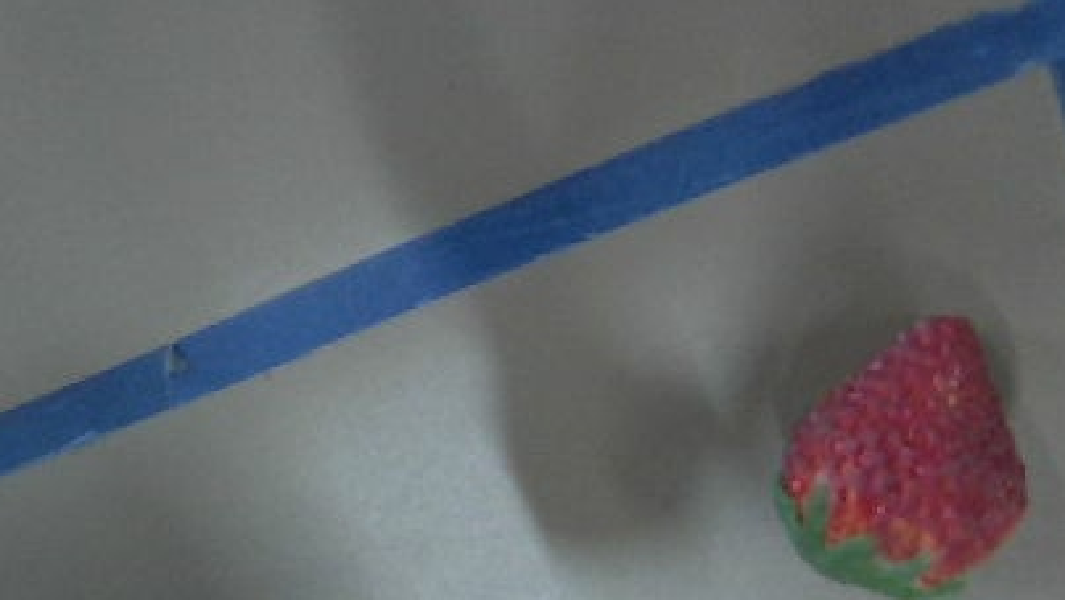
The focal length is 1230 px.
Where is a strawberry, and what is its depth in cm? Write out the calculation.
Position in the image: (902, 492)
Endpoints: (807, 560), (1001, 404)
Apparent size = sqrt((1001 - 807)^2 + (560 - 404)^2) = 249 px
True size: about 3.3 cm
Depth = focal length * true size / apparent size = 1230 * 3.3 / 249 = 16.3 cm
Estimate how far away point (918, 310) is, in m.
0.176
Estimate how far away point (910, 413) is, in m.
0.161
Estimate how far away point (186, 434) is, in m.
0.195
